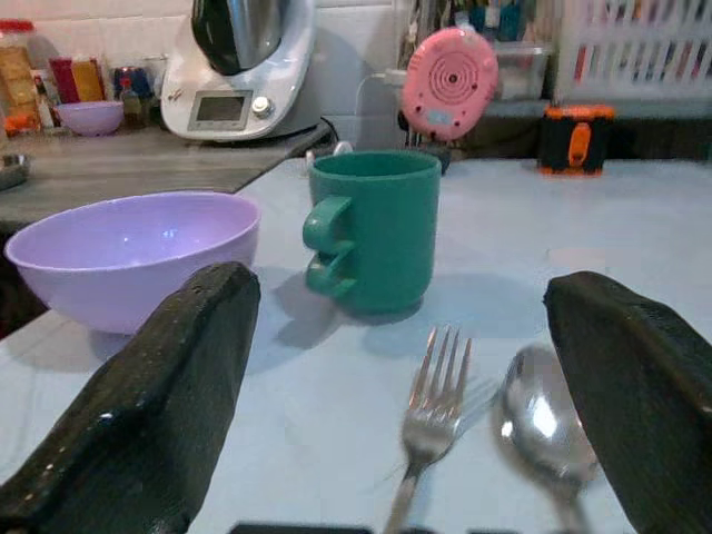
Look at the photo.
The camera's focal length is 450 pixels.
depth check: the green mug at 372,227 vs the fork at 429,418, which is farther the green mug
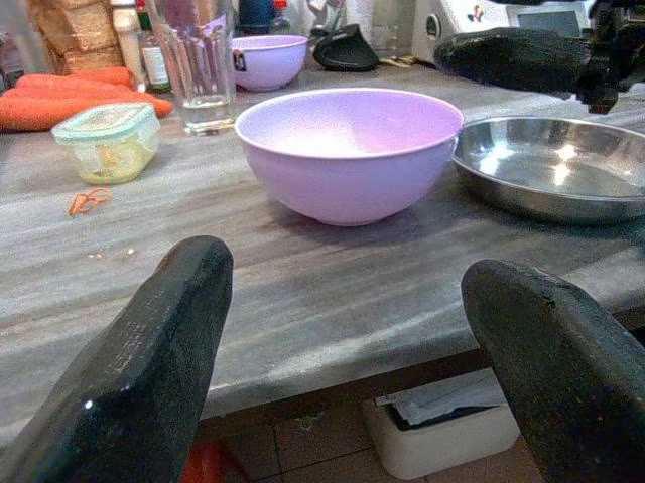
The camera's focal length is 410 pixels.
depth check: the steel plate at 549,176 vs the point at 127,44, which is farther the point at 127,44
